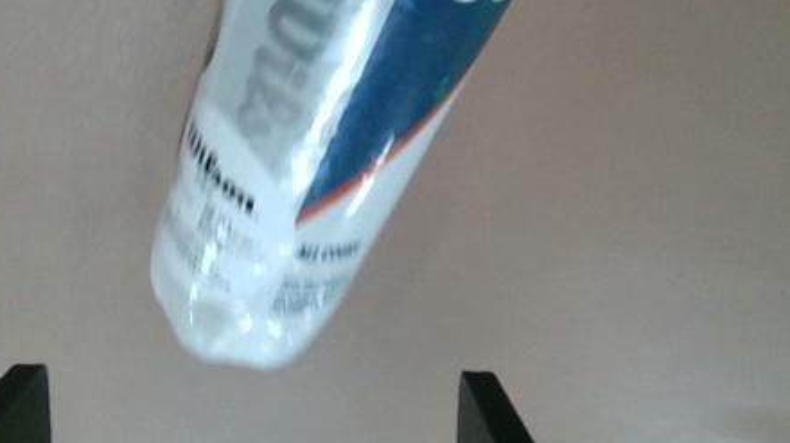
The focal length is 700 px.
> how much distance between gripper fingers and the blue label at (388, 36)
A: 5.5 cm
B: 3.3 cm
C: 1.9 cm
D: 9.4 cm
D
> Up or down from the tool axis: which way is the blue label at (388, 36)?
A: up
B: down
A
